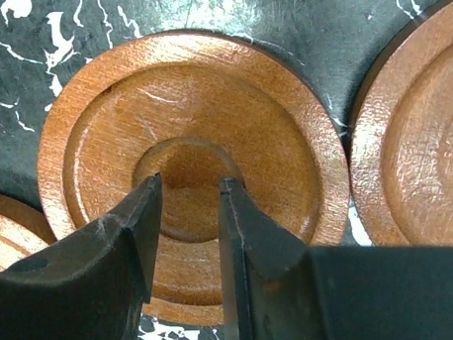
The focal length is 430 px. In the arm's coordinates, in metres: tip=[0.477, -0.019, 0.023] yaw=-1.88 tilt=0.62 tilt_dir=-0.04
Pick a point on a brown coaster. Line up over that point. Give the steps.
Brown coaster: at (183, 106)
Spot straight below the gripper: (188, 183)
Offset right in the picture: about -0.001 m
Offset up in the picture: about 0.028 m
Picture right, in the arm's axes = (cos(yaw), sin(yaw)) = (cos(-1.88), sin(-1.88)) = (-0.304, -0.953)
Picture up, in the arm's axes = (-sin(yaw), cos(yaw)) = (0.953, -0.304)
Move = offset right * picture right + offset up * picture up = -0.001 * (-0.304, -0.953) + 0.028 * (0.953, -0.304) = (0.027, -0.008) m
Target = tip + move = (0.477, -0.019) + (0.027, -0.008) = (0.504, -0.027) m
Distance to move = sqrt(0.027^2 + (-0.008)^2) = 0.028 m
Lined up already (within 0.02 m)? 0.028 >= 0.02, so no
